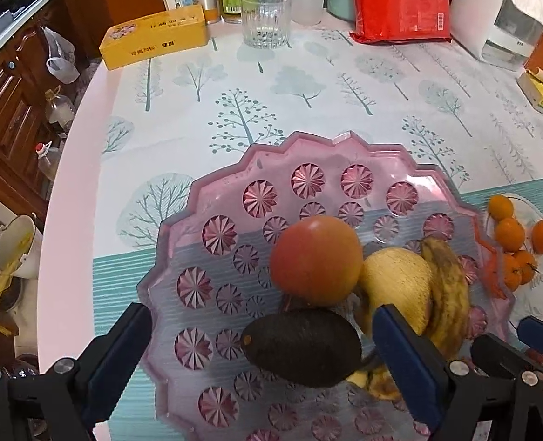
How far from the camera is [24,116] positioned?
0.895 m

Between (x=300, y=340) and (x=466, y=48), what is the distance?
0.758 m

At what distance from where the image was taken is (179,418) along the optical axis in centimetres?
13.2

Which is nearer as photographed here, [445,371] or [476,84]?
[445,371]

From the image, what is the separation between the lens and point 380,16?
38.1 centimetres

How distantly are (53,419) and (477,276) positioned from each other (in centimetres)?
26.9

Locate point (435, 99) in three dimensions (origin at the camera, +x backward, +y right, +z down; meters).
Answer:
(-0.370, 0.260, -0.191)

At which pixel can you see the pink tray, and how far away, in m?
(213, 210), 0.205 m

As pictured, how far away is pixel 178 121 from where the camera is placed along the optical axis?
32.0 centimetres

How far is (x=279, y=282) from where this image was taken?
0.189m

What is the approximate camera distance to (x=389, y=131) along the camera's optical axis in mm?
326

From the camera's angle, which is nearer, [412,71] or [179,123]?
[179,123]

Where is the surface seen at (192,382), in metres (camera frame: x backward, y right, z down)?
(-0.156, -0.049, 0.103)

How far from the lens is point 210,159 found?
0.294 meters

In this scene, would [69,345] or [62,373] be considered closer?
[62,373]

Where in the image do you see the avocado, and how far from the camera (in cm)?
[302,347], 16.7 cm

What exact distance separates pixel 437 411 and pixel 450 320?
0.463 ft

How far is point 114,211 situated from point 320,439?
0.278m

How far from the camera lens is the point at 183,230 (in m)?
0.191
